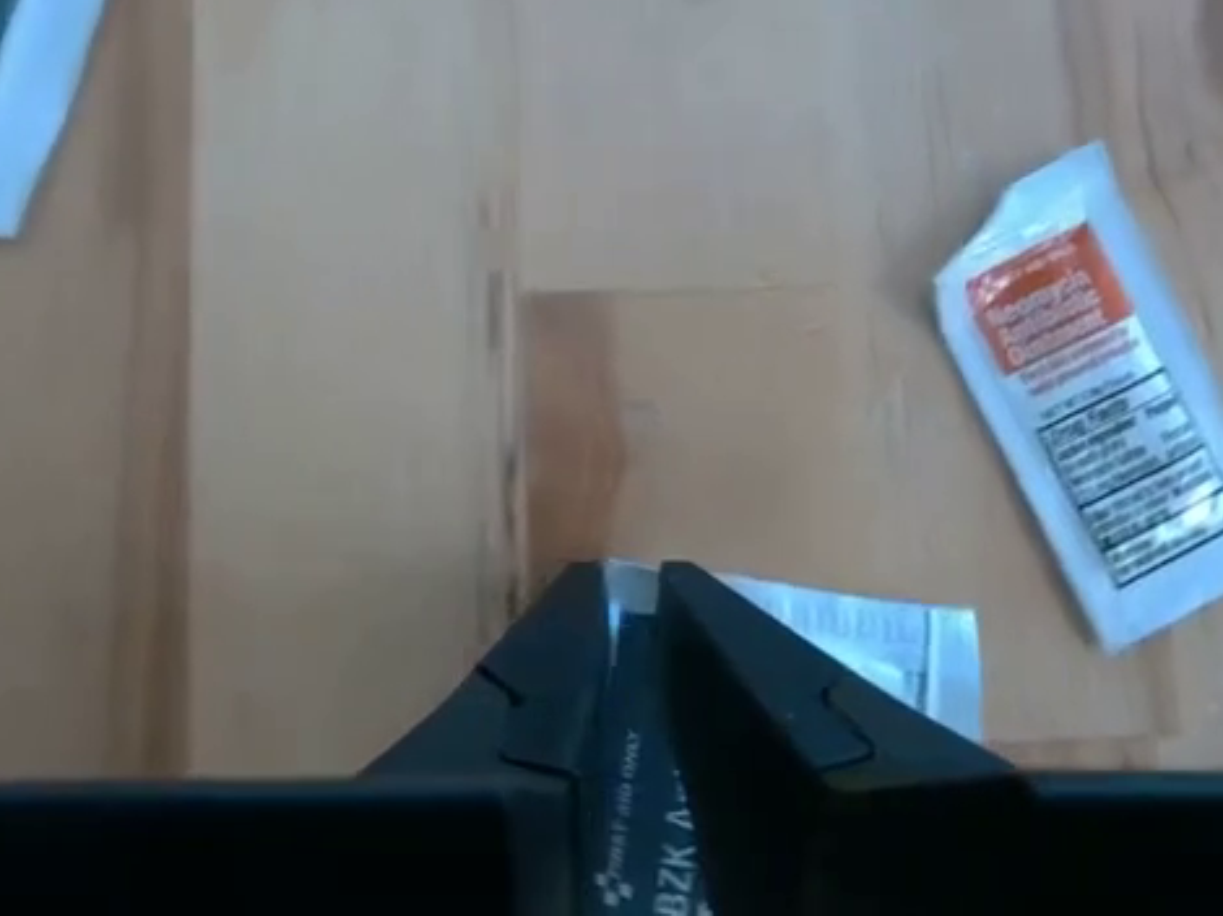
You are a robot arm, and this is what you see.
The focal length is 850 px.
I'm curious how long the orange-print packet is. Give it in m. Answer in JSON.
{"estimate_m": 0.064}
For this image, determine the depth of the orange-print packet. Give it in m. Answer in JSON.
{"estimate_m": 0.119}
